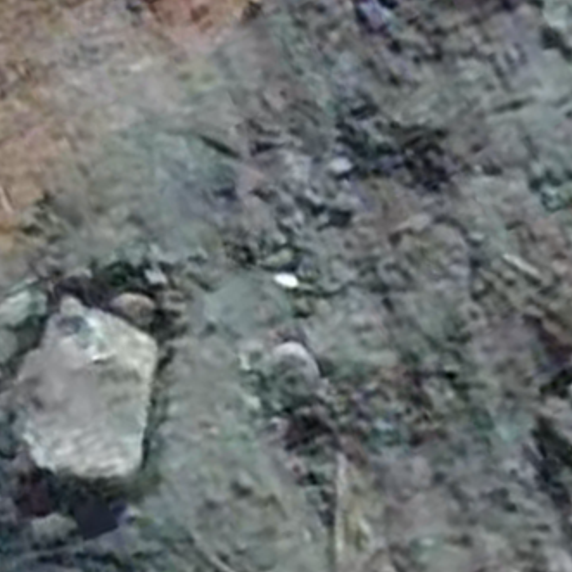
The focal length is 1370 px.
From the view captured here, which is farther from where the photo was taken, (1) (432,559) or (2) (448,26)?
(2) (448,26)

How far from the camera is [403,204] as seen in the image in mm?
683

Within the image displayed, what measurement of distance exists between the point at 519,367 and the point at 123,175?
20.9cm

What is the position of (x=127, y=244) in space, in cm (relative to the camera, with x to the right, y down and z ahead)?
(-7.7, -2.0, 66.4)

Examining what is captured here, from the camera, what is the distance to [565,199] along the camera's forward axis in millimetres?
688

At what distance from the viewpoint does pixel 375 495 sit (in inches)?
25.47

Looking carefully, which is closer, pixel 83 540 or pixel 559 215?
pixel 83 540

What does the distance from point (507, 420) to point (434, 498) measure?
5.0cm

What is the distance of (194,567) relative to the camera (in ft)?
2.05

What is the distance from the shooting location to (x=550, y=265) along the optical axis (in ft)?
2.21

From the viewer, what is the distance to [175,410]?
644 mm

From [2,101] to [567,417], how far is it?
31.2 centimetres

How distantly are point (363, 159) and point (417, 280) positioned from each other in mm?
69

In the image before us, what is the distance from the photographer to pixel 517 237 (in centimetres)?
67.4

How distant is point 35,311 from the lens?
65.3 centimetres

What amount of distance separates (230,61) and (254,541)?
0.24 metres

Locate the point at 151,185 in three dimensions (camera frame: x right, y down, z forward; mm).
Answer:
(-66, -49, 673)

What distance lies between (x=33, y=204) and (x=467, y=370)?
221 mm

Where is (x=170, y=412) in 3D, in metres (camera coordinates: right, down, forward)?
(-0.054, 0.058, 0.643)

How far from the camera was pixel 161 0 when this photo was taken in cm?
71.4
